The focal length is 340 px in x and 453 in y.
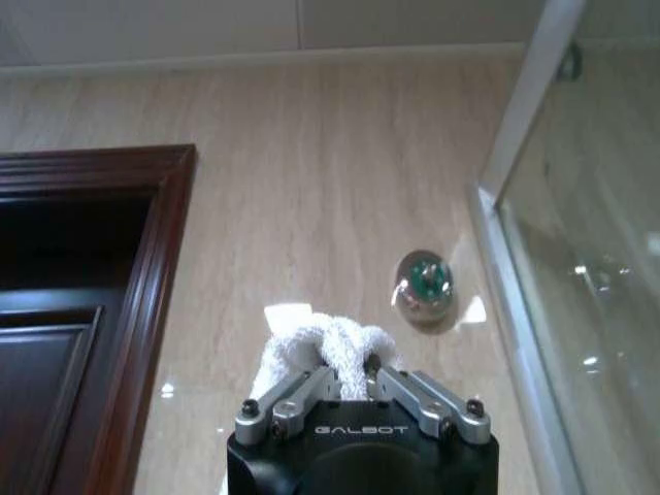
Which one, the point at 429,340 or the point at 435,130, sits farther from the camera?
the point at 435,130

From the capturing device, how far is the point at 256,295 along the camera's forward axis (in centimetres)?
47.8

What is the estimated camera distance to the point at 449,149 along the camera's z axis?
0.588 metres

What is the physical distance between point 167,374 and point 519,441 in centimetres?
43.2

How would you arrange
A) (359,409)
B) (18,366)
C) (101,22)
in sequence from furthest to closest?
1. (101,22)
2. (18,366)
3. (359,409)

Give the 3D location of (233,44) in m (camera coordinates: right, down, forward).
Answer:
(-0.207, -0.311, 0.677)

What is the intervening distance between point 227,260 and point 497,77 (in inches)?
21.96

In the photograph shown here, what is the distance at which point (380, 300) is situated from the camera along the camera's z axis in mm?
469

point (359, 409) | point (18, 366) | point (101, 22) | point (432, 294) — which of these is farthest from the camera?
point (101, 22)

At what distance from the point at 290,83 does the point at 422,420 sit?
63.5cm

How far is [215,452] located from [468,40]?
27.16 inches

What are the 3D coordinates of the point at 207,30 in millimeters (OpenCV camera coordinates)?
(-252, -325, 661)

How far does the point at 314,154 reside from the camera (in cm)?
59.2

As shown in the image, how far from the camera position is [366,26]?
65.9cm

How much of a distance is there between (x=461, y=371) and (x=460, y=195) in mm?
221

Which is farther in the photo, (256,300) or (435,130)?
(435,130)

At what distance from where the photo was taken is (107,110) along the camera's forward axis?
2.134 feet

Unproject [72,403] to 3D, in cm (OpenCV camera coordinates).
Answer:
(-39.9, 17.3, 50.6)

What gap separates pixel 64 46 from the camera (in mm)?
673

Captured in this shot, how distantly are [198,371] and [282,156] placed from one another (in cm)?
30.1

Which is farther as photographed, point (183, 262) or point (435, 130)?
point (435, 130)

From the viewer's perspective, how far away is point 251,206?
1.793 ft

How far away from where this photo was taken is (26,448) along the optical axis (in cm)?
48.3
